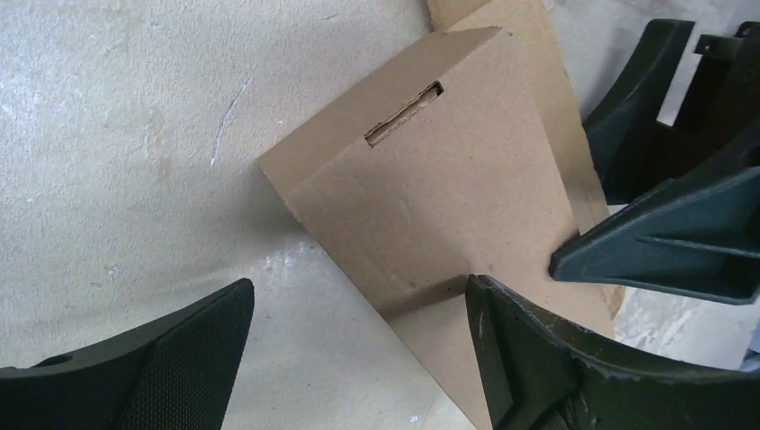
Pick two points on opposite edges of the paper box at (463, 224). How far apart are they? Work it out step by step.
True size ~ 9.1 cm
Endpoints: (366, 298), (553, 158)
Size in the image = sqrt((553 - 366)**2 + (298 - 158)**2) = 234 px
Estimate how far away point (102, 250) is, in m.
0.140
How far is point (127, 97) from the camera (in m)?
0.130
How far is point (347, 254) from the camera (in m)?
0.129
